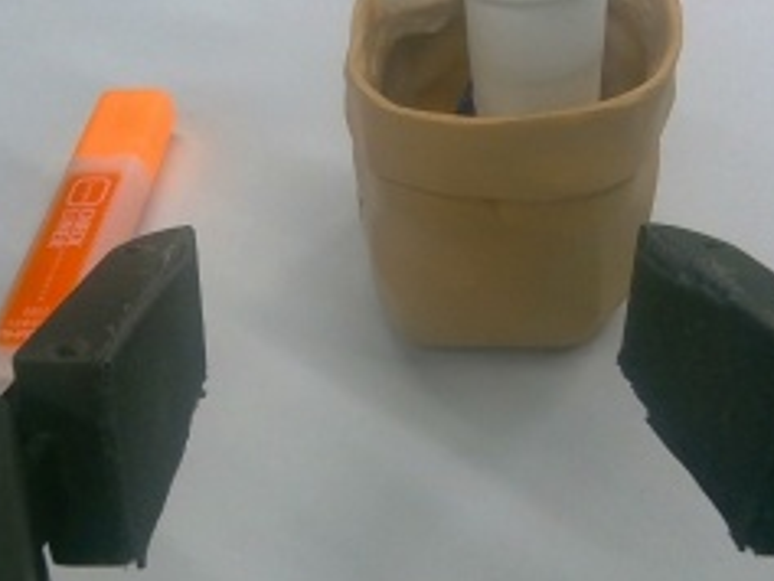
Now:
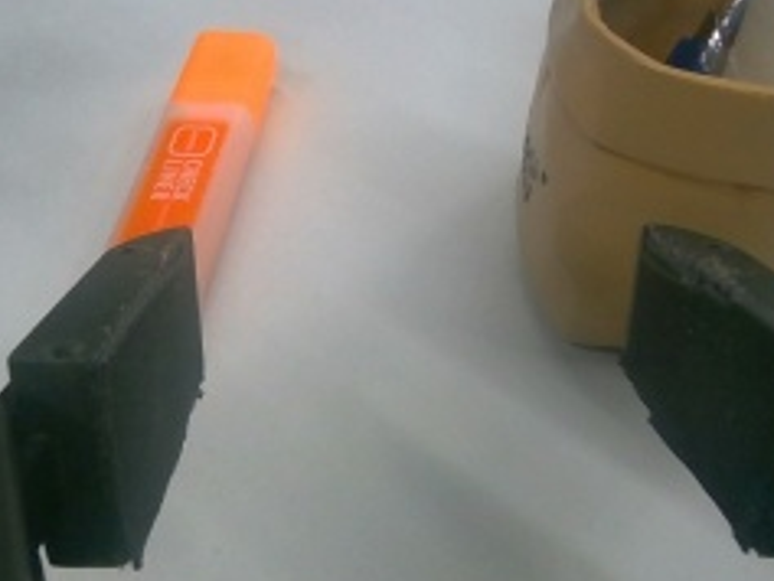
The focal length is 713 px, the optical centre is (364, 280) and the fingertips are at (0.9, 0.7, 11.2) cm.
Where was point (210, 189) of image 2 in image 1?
[99, 235]
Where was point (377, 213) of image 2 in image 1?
[255, 242]
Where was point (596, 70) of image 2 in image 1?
[360, 114]
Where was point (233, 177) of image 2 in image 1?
[125, 221]
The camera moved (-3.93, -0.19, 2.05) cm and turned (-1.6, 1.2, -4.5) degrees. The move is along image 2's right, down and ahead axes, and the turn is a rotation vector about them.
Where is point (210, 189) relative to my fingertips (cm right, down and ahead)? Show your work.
Match in image 1: (99, 235)
Lens distortion: small
Without the rotation = (99, 235) rotated by (1.6, -1.2, 4.5) degrees = (86, 193)
Shift in x = 86 − 210 = -124 px
Pixels from centre = 86 − 364 = -278 px
Depth = (focal length × move right − pixels from centre × move ahead) ÷ shift = (713 × (-3.93) − (-278) × 2.05) ÷ (-124) = (-2802.09 − (-569.9)) ÷ (-124) = -2232.19 ÷ (-124) = 18.0 cm
Right of the camera = (x − centre x) × depth ÷ focal length = (210 − 364) × 18.0 ÷ 713 = -3.9 cm
Down from the camera = (y − centre y) × depth ÷ focal length = (189 − 280) × 18.0 ÷ 713 = -2.3 cm
Offset = (right, down, depth) − fingertips = (-3.9, -2.3, 18.0) − (0.9, 0.7, 11.2) = (-4.8, -3.0, 6.8) cm
Between the fingers? no
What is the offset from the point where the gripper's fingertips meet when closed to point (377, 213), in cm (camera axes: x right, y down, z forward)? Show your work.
Match in image 1: (255, 242)
Lens distortion: small
Without the rotation = (255, 242) rotated by (1.6, -1.2, 4.5) degrees = (244, 213)
Shift in x = 244 − 377 = -133 px
Pixels from centre = 244 − 364 = -120 px
Depth = (focal length × move right − pixels from centre × move ahead) ÷ shift = (713 × (-3.93) − (-120) × 2.05) ÷ (-133) = (-2802.09 − (-246)) ÷ (-133) = -2556.09 ÷ (-133) = 19.2 cm
Right of the camera = (x − centre x) × depth ÷ focal length = (377 − 364) × 19.2 ÷ 713 = 0.4 cm
Down from the camera = (y − centre y) × depth ÷ focal length = (213 − 280) × 19.2 ÷ 713 = -1.8 cm
Offset = (right, down, depth) − fingertips = (0.4, -1.8, 19.2) − (0.9, 0.7, 11.2) = (-0.5, -2.5, 8.0) cm
Between the fingers? no
